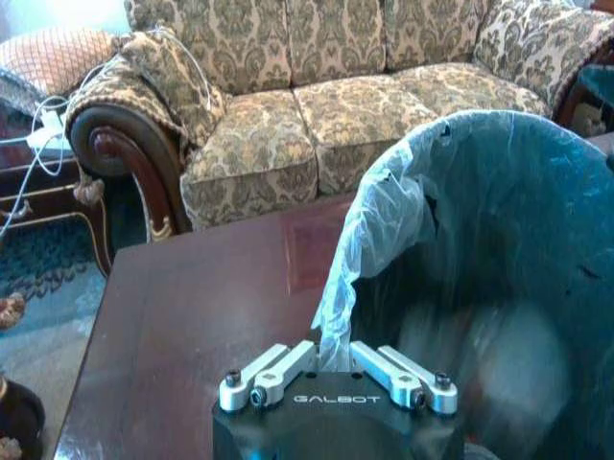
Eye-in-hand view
<question>How far is the bag liner seen at (368,241) to the spot at (170,356)?
A) 507 millimetres
B) 1037 millimetres</question>
<answer>A) 507 millimetres</answer>
<question>What's the range from the camera to the bag liner seen at (368,241)?
A) 189 millimetres
B) 96 millimetres
C) 374 millimetres</question>
<answer>A) 189 millimetres</answer>
<question>Less than 600 millimetres between the lens and the spot at (170,85)?
A) No
B) Yes</question>
<answer>A) No</answer>
<question>From the camera, how far is the spot at (234,31)?
A) 491 millimetres
B) 1492 millimetres
C) 856 millimetres</question>
<answer>B) 1492 millimetres</answer>
<question>What distance is the spot at (495,56) from the camera at?
A) 860 millimetres
B) 3093 millimetres
C) 1631 millimetres</question>
<answer>C) 1631 millimetres</answer>
<question>What's the depth of the spot at (31,67) in this frame?
A) 1235 millimetres
B) 1965 millimetres</question>
<answer>A) 1235 millimetres</answer>
